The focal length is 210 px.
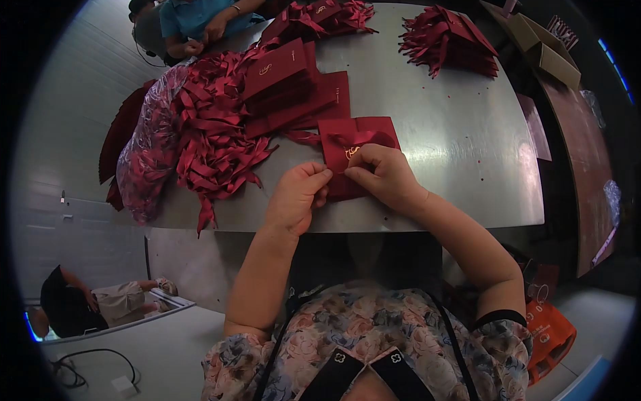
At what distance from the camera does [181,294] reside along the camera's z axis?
4.690ft

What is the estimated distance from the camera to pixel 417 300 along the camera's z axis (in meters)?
0.298

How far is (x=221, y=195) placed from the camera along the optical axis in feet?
1.274

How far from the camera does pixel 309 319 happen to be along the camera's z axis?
0.273 meters

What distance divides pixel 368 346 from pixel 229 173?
0.394 meters

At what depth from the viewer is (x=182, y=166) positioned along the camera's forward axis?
38.9 cm

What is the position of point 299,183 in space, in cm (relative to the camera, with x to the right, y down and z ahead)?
(-2.7, -2.3, 28.0)

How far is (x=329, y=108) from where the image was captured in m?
0.373

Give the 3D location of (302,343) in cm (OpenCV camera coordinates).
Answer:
(-2.6, 18.3, 22.3)

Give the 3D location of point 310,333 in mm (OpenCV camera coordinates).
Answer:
(-15, 181, 244)

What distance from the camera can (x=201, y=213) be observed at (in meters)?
0.411

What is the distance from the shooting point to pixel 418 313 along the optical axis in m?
0.269

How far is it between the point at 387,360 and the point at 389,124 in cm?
37.3

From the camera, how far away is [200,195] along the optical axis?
0.410 meters
